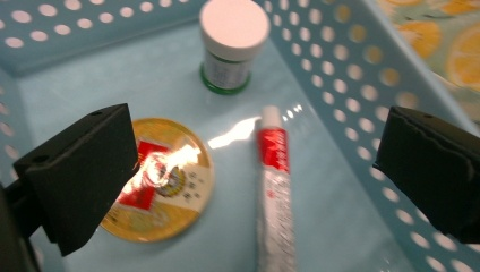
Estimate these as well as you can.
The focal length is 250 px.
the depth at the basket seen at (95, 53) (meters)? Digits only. 0.188
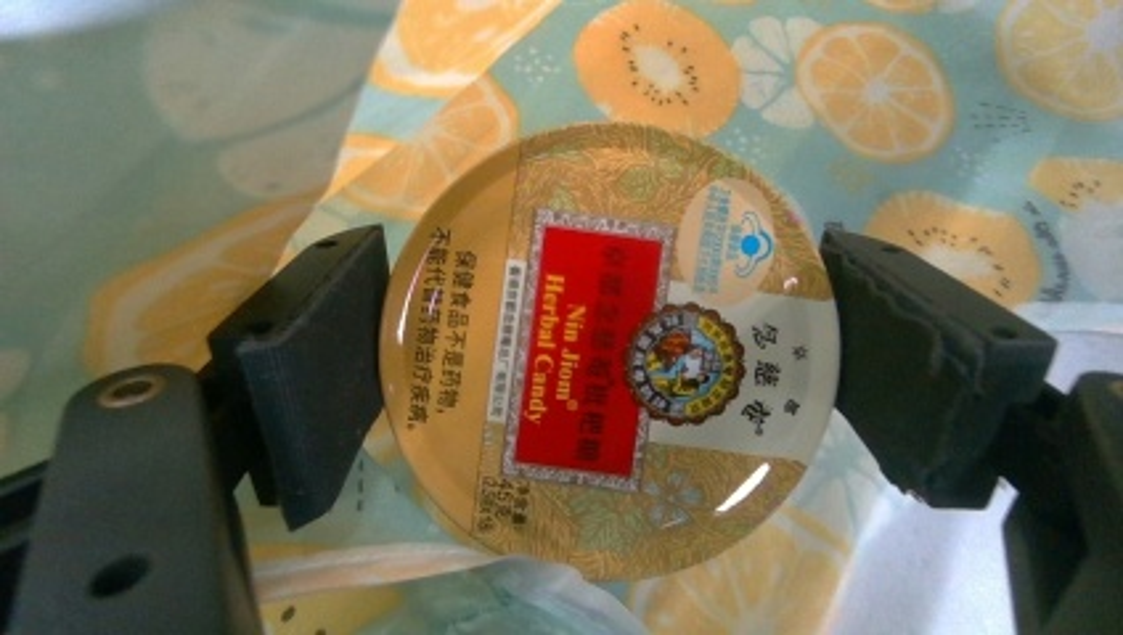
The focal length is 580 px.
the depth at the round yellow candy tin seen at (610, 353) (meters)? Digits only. 0.080
